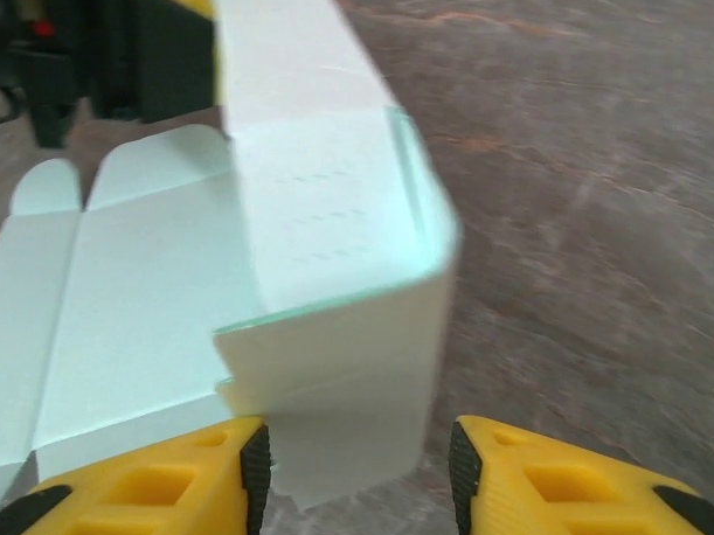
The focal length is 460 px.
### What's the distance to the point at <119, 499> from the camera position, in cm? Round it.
7

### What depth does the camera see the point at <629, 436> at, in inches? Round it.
7

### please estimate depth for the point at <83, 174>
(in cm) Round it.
29

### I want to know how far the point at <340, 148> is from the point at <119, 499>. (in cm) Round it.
8

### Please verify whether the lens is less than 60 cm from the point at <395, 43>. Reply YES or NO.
YES

